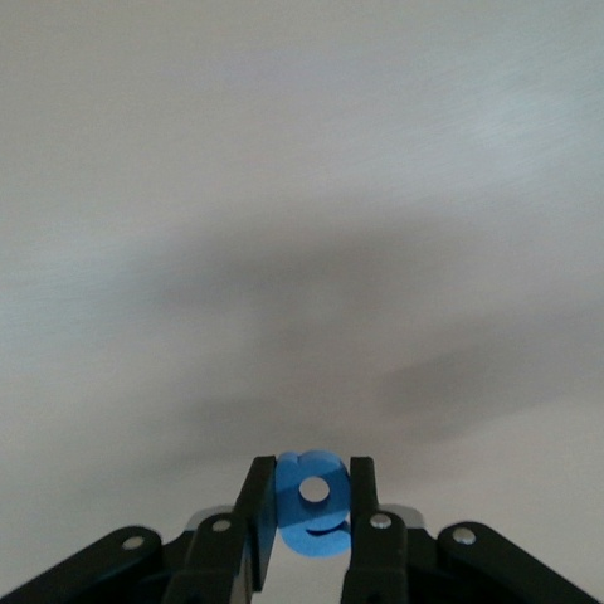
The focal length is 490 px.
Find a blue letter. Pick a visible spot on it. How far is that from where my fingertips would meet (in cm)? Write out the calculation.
Where the fingertips would meet: at (312, 481), depth ≈ 16.4 cm
Blue letter: at (313, 505), depth ≈ 14.9 cm
Forward = object depth − fingertip depth = 14.9 − 16.4 = -1.5 cm
Right of the fingertips ≈ 0.1 cm
Down from the fingertips ≈ 0.2 cm
Distance = √(forward² + right² + down²) = √((-1.5)² + 0.1² + 0.2²) = 1.5 cm
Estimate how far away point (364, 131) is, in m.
0.185
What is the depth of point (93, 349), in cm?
21.3
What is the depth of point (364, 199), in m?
0.191
